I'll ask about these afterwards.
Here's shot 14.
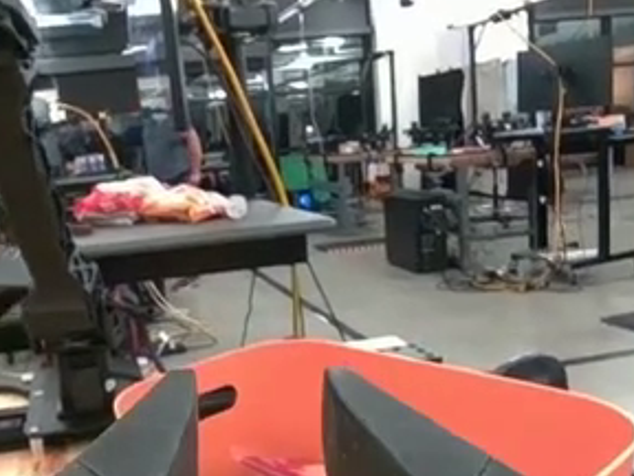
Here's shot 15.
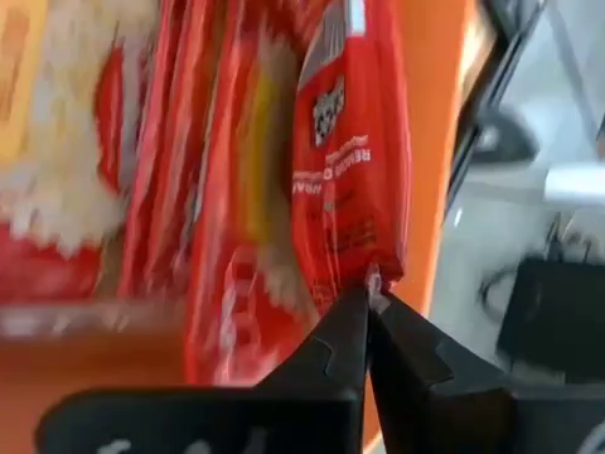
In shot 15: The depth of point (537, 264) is two hundred four centimetres.
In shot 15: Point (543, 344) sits one hundred ninety centimetres from the camera.
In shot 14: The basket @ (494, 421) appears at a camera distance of forty-five centimetres.
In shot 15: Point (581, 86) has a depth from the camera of two hundred forty-eight centimetres.
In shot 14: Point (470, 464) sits eight centimetres from the camera.
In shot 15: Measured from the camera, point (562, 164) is two hundred thirty-one centimetres away.
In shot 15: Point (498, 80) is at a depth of thirty-nine centimetres.
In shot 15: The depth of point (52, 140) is fifteen centimetres.
